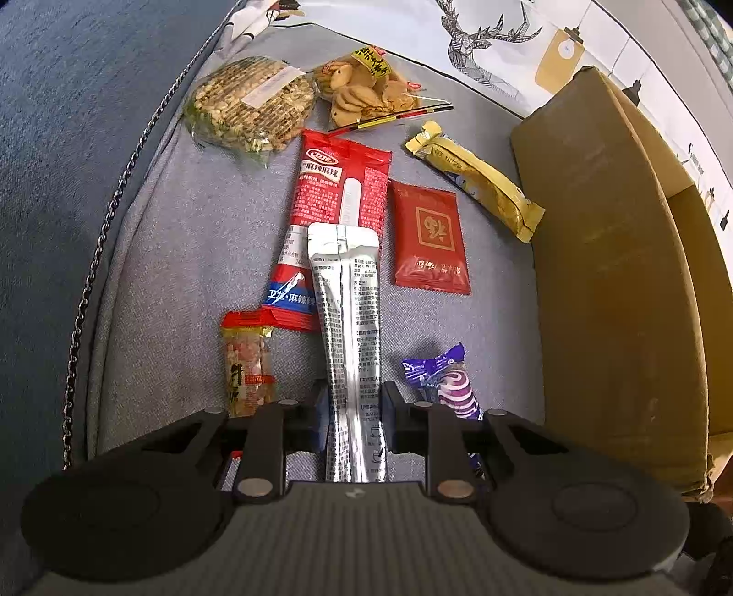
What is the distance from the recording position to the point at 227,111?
0.173 meters

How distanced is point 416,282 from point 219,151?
0.150 metres

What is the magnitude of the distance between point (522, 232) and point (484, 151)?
0.321 ft

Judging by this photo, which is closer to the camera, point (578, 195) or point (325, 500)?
point (325, 500)

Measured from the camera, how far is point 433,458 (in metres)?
0.070

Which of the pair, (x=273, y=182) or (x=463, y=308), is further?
(x=463, y=308)

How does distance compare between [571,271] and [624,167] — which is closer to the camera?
[624,167]

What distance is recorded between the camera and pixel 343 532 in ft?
0.162

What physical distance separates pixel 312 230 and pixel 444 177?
135mm

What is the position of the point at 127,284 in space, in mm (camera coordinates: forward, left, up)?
(139, 112, 11)

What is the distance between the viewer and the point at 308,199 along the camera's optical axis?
0.186 meters

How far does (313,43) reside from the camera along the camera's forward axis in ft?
0.809

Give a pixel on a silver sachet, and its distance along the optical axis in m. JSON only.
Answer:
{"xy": [350, 321], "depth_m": 0.157}

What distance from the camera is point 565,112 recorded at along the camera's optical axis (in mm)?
228

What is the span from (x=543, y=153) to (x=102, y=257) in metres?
0.339

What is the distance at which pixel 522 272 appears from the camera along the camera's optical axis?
0.249 metres

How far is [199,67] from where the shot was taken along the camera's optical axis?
18.5 centimetres

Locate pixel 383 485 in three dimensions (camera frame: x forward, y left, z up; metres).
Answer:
(0.063, -0.005, -0.036)
